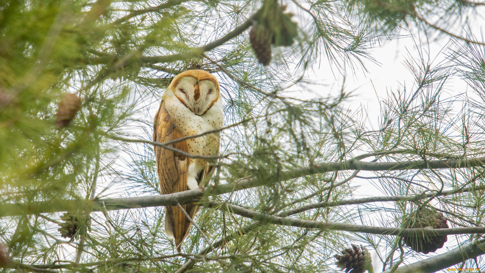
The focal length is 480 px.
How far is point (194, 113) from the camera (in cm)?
98.6
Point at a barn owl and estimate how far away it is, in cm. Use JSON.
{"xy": [179, 122], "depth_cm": 97.2}
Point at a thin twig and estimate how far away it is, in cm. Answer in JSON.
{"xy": [193, 222], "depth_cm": 72.3}
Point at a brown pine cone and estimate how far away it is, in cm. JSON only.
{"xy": [426, 223], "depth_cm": 76.2}
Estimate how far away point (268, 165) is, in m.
0.596
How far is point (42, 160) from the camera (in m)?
0.490
